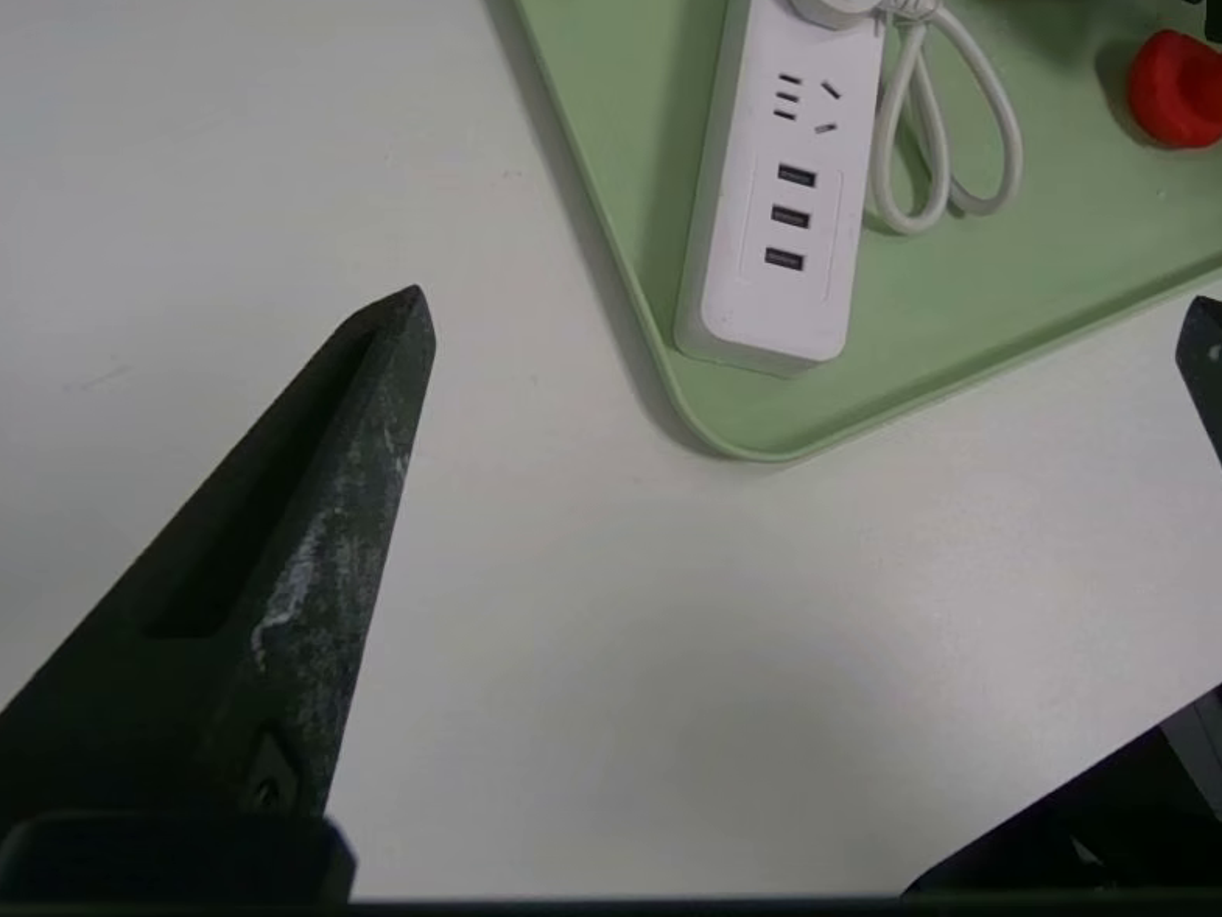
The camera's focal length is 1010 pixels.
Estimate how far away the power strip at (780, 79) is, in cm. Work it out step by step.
Real size ≈ 5.3 cm
Edge pixels: (718, 70), (876, 94)
Size in pixels = sqrt((876 - 718)^2 + (94 - 70)^2) = 160 px
Depth = focal length * real size / size in pixels = 1010 * 5.3 / 160 = 33.5 cm
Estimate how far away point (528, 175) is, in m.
0.324
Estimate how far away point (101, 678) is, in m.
0.070
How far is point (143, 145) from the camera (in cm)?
29.0
